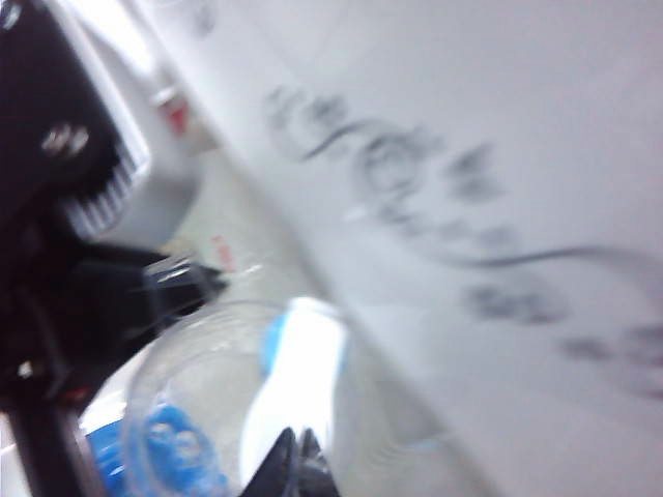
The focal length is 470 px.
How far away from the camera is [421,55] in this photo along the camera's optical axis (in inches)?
2.57

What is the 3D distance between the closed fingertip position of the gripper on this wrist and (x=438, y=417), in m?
0.031

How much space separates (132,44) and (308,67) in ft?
0.312

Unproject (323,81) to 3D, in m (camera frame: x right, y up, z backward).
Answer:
(-0.002, 0.029, -0.084)

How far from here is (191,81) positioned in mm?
126

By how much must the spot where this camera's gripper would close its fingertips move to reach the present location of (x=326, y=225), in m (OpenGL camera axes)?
(0.007, 0.042, -0.007)

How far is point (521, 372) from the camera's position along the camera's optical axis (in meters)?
0.076

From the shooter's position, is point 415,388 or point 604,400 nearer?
point 604,400

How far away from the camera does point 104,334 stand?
15.7 cm

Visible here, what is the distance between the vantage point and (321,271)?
114mm

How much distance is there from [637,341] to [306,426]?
0.246ft

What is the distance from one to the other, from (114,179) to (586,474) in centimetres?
10.2

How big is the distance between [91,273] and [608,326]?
0.163 metres

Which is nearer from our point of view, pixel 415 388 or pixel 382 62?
pixel 382 62

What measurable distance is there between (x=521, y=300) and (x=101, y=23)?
0.150 meters

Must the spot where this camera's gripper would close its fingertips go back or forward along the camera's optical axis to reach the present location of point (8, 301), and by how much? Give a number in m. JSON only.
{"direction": "forward", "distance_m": 0.048}

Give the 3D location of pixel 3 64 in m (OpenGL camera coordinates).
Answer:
(-0.078, 0.043, -0.110)

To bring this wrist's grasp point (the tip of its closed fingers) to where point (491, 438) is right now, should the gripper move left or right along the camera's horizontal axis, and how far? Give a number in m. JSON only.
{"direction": "right", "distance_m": 0.038}

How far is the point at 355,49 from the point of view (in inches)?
2.93

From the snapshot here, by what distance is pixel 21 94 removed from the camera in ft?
0.352

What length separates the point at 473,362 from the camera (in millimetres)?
84

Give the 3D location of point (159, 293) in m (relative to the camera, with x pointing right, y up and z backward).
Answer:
(-0.070, -0.018, -0.186)

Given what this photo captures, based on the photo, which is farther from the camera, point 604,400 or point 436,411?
point 436,411

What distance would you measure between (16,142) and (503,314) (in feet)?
0.354

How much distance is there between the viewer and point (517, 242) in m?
0.066
